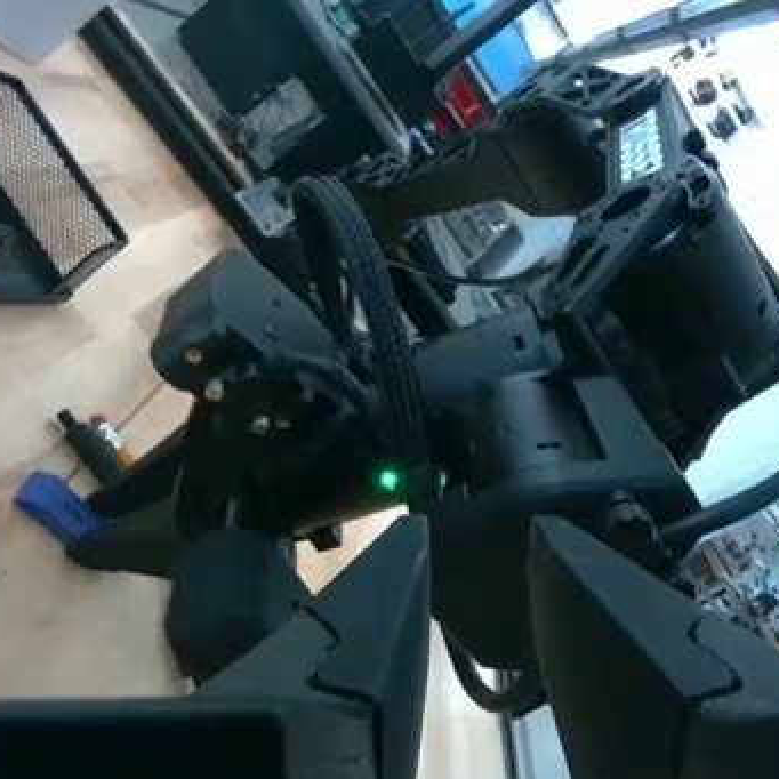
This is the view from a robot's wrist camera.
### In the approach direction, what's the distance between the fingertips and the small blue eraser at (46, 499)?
I'd say 0.166 m.

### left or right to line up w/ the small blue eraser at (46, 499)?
Left.

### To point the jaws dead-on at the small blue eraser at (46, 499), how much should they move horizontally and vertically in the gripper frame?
It's 0.157 m left and 0.074 m down in the gripper's frame.

